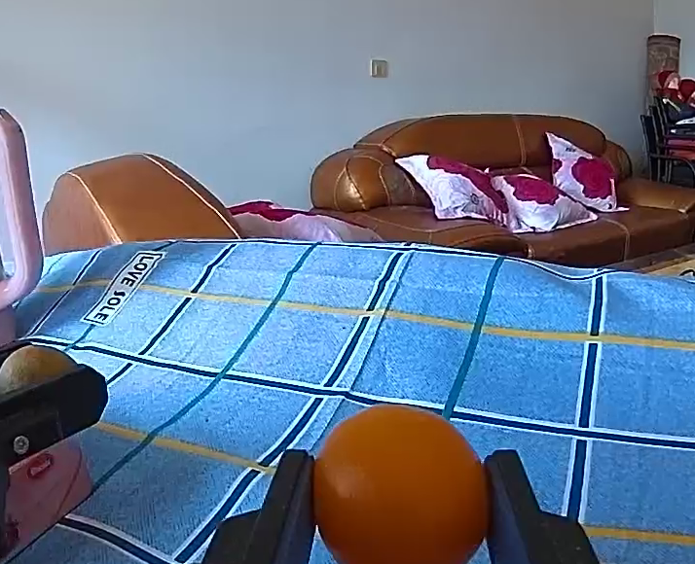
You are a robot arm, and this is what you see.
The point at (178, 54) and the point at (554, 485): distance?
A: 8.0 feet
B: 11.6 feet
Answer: A
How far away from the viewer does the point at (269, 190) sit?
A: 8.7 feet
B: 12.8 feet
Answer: A
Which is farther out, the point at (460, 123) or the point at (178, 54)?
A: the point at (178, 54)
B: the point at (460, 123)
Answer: B
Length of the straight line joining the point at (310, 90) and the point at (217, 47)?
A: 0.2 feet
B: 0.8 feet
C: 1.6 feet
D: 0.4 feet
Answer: C
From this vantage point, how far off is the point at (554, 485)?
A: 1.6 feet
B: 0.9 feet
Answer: B
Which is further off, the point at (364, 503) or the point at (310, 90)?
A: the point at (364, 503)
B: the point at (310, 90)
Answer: B
